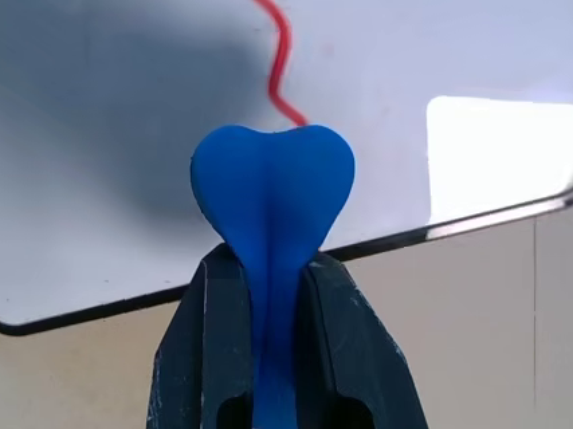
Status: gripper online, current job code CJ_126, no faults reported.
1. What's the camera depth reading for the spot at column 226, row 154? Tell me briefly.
Close to 10.4 centimetres.
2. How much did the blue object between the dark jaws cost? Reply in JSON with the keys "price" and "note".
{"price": null, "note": "The photo doesn't show what it cost."}
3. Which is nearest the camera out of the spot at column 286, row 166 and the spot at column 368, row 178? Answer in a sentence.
The spot at column 286, row 166 is the nearer one.
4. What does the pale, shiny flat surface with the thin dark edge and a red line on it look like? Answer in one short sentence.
It looks like a whiteboard.
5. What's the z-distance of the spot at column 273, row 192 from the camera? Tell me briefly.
Close to 10.5 centimetres.
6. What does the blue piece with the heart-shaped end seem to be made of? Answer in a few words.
Rubber or smooth plastic
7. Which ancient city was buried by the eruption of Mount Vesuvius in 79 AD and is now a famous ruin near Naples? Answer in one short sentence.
The city was Pompeii.
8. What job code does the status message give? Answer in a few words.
CJ_126
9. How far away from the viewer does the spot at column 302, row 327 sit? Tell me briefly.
Estimated at 10.2 centimetres.
